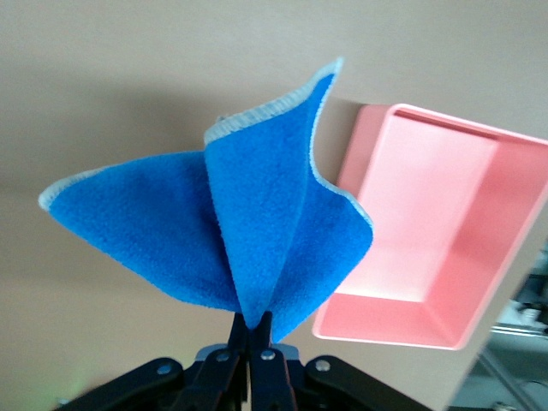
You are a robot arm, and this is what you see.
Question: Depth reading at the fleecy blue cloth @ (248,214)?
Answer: 14.2 centimetres

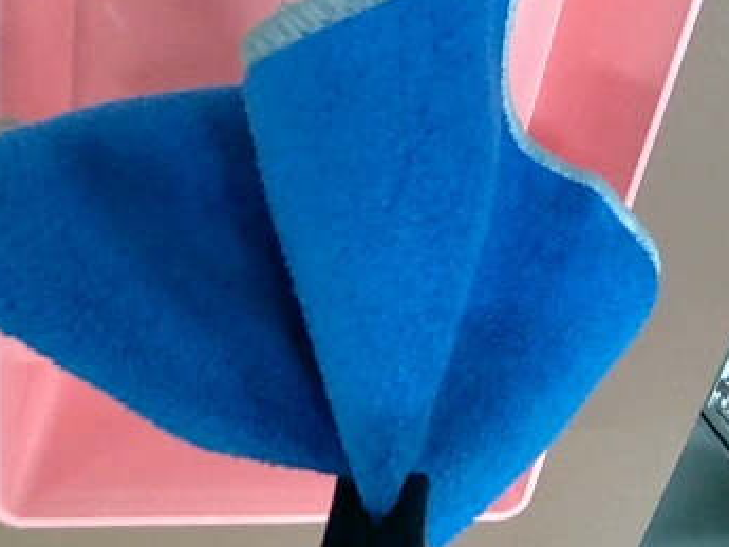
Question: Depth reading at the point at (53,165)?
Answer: 16.3 centimetres

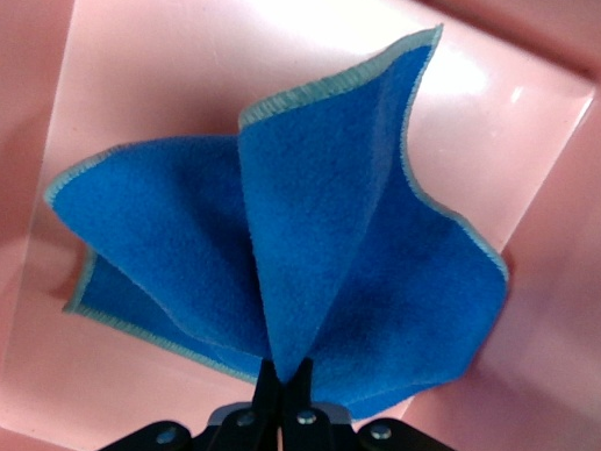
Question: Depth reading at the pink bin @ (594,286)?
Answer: 15.7 centimetres

